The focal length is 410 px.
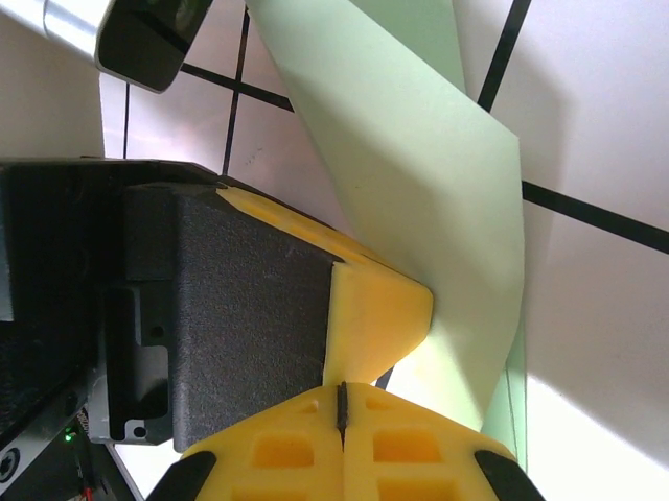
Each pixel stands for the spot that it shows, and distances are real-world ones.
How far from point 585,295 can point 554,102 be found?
43 millimetres

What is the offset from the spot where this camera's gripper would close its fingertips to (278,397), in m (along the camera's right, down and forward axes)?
(-0.015, -0.003, -0.001)

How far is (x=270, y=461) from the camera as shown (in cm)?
7.0

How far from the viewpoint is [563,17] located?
0.085 metres

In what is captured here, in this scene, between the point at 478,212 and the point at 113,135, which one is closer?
the point at 478,212

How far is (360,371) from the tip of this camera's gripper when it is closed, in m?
0.009

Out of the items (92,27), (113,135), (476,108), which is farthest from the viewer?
(113,135)

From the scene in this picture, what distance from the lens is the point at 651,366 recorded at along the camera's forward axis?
0.084m

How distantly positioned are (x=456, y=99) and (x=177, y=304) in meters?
0.083

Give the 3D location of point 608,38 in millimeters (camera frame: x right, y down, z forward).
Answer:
(54, -43, 80)

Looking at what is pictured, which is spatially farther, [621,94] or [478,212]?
[478,212]

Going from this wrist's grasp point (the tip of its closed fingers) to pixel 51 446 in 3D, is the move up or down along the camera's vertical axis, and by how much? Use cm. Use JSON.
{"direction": "down", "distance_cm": 12.3}

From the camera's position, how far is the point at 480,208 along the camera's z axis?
103mm

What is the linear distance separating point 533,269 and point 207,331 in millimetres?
76

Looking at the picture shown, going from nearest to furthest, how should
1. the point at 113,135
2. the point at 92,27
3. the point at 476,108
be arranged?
the point at 92,27 < the point at 476,108 < the point at 113,135

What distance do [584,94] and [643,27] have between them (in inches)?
0.54

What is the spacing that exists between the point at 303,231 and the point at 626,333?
74mm

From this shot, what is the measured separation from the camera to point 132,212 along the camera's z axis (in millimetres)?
88

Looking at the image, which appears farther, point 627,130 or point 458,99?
point 458,99

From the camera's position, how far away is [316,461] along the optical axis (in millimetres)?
61

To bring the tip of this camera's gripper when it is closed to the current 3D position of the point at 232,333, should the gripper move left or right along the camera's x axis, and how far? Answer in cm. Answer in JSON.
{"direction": "left", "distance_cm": 2.4}

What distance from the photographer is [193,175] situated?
112mm

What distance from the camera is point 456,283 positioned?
11.0 cm

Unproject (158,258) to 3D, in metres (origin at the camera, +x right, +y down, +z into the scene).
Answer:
(-0.038, 0.001, 0.089)

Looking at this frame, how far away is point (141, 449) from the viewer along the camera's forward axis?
0.296 metres

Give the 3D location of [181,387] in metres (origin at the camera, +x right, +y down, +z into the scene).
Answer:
(-0.034, 0.030, 0.092)
